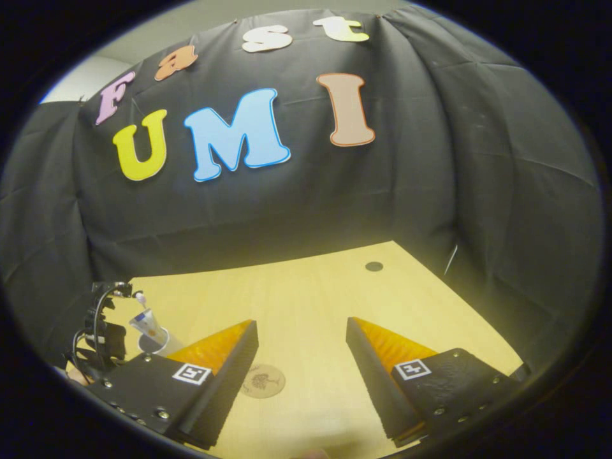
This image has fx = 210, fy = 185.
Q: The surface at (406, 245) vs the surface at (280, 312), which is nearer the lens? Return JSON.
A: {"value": "surface at (280, 312)"}
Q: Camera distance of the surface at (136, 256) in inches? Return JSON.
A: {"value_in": 29.0}
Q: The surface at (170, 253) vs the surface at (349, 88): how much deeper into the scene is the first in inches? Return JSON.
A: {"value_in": 9.0}
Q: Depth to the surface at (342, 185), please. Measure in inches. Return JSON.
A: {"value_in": 25.2}
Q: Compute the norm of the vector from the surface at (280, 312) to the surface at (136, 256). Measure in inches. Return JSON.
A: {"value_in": 31.8}
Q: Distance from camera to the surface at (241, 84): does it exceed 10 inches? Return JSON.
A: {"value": true}
